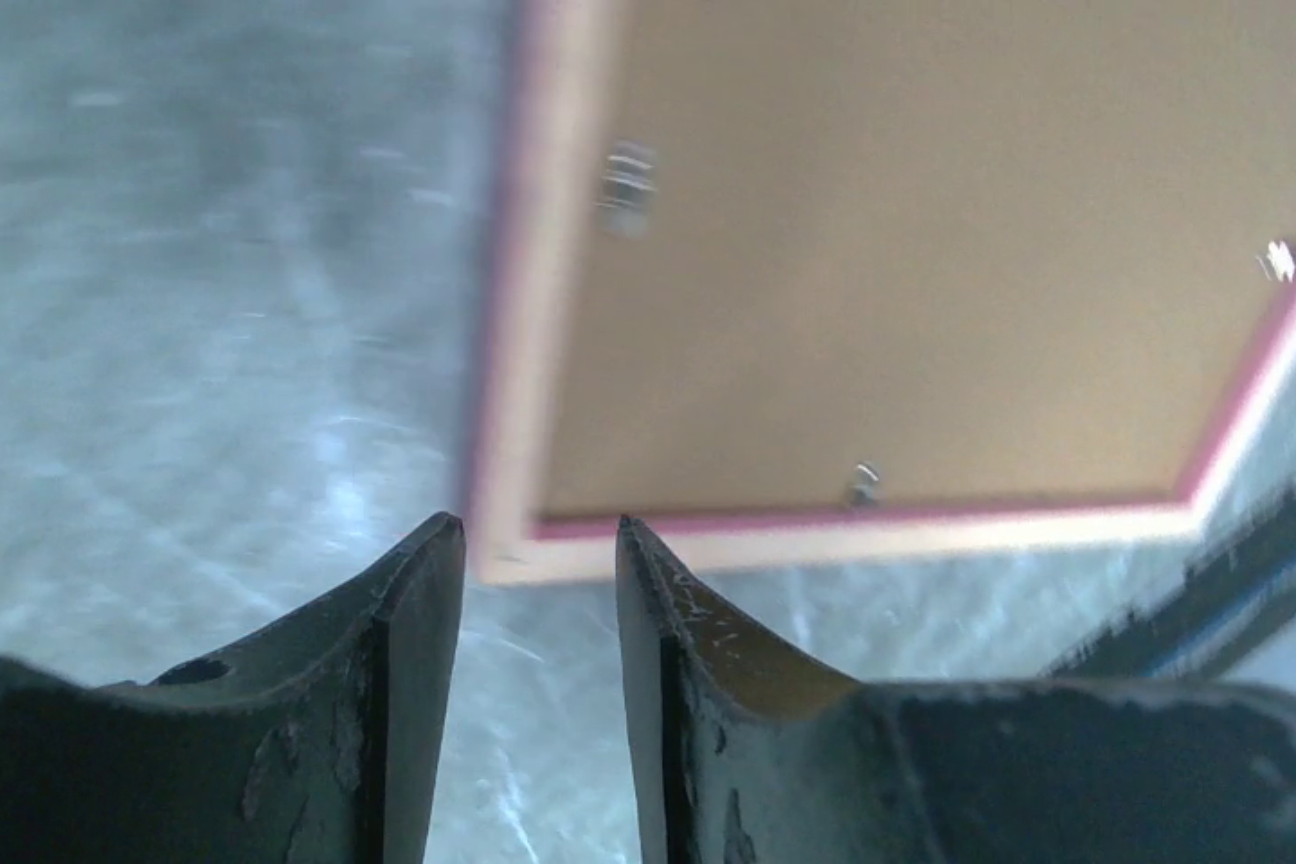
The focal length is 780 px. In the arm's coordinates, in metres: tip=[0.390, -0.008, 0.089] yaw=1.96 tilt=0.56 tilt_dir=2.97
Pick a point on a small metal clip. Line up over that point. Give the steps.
Small metal clip: at (630, 161)
Spot straight below the gripper: (457, 384)
Gap right in the image ≈ 0.049 m
Gap up in the image ≈ 0.060 m
Image right, in the arm's axes = (cos(yaw), sin(yaw)) = (cos(1.96), sin(1.96)) = (-0.379, 0.925)
Image up, in the arm's axes = (-sin(yaw), cos(yaw)) = (-0.925, -0.379)
Move = gap right × image right + gap up × image up = 0.049 × (-0.379, 0.925) + 0.060 × (-0.925, -0.379) = (-0.074, 0.023) m
Goal = tip + move = (0.390, -0.008) + (-0.074, 0.023) = (0.316, 0.015) m
Distance to move = √((-0.074)² + 0.023²) = 0.077 m
Lined up to begin with (within 0.02 m)? 0.077 ≥ 0.02, so no
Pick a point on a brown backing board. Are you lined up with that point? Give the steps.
Brown backing board: at (981, 229)
Spot straight below the gripper: (457, 384)
Gap right in the image ≈ 0.177 m
Gap up in the image ≈ 0.037 m
Image right, in the arm's axes = (cos(yaw), sin(yaw)) = (cos(1.96), sin(1.96)) = (-0.379, 0.925)
Image up, in the arm's axes = (-sin(yaw), cos(yaw)) = (-0.925, -0.379)
Move = gap right × image right + gap up × image up = 0.177 × (-0.379, 0.925) + 0.037 × (-0.925, -0.379) = (-0.101, 0.150) m
Goal = tip + move = (0.390, -0.008) + (-0.101, 0.150) = (0.289, 0.142) m
Distance to move = √((-0.101)² + 0.150²) = 0.181 m
Lined up (within 0.02 m)? 0.181 ≥ 0.02, so no
